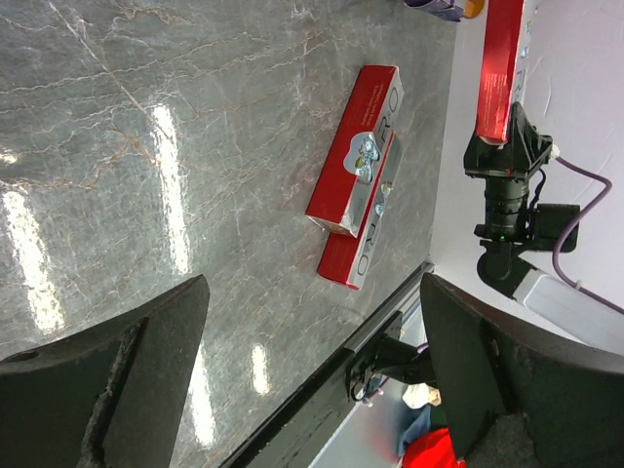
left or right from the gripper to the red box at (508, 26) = right
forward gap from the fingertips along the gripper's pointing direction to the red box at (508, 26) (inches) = 13.5
